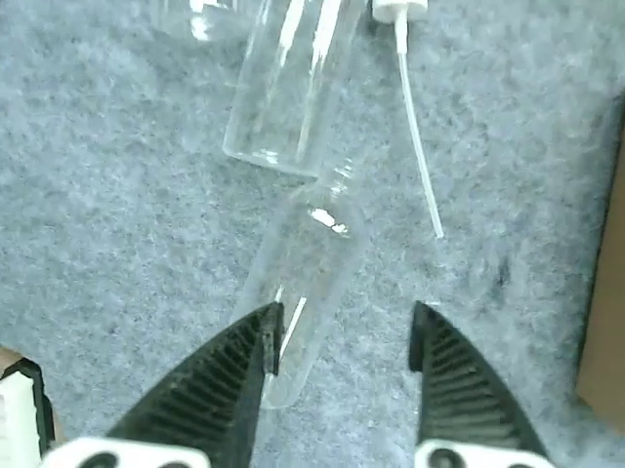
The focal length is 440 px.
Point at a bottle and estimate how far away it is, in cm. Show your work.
Position in the image: (313, 246)
Endpoints: (254, 259), (340, 298)
Size in the image = sqrt((340 - 254)**2 + (298 - 259)**2) = 94 px
Actual size ~ 4.6 cm
Distance = focal length * actual size / size in the image = 440 * 4.6 / 94 = 21.5 cm
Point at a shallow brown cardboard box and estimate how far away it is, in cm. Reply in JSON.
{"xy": [602, 370], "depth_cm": 19.3}
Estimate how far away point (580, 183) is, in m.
0.20
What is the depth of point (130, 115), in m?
0.20
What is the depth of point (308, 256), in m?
0.21
